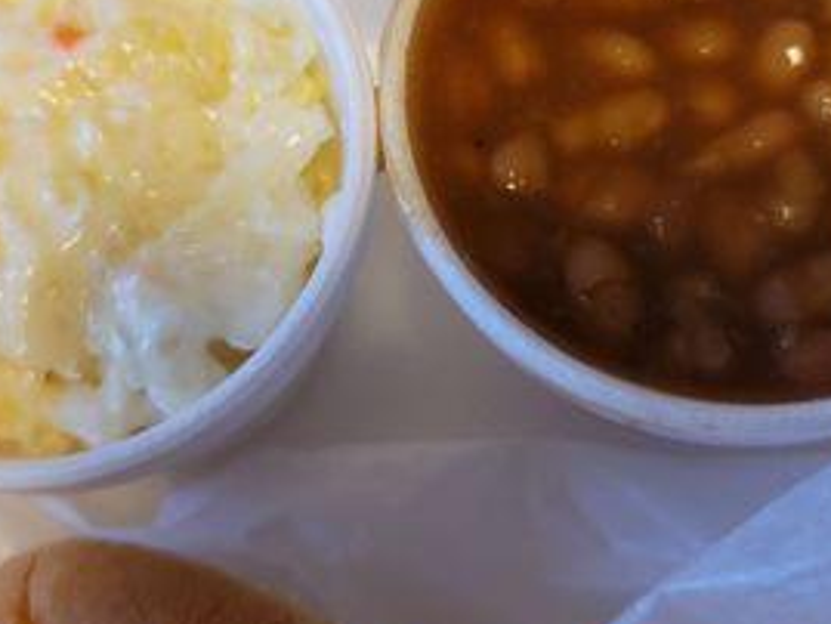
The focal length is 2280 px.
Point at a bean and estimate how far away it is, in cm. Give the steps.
Position in the image: (749, 143)
Edge pixels: (687, 171), (798, 122)
Size in the image = sqrt((798 - 687)^2 + (171 - 122)^2) = 121 px
Real size ≈ 1.5 cm
Distance from the camera = focal length * real size / size in the image = 2280 * 1.5 / 121 = 28.3 cm
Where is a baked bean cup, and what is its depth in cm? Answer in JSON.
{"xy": [746, 112], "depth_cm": 28.8}
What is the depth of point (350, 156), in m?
0.30
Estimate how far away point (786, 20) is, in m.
0.29
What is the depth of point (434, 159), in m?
0.29
